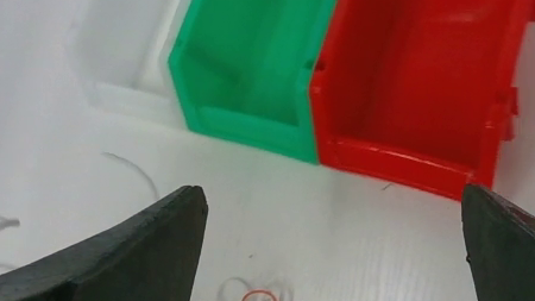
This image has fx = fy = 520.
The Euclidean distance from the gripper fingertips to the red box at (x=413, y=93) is 24.4 centimetres.
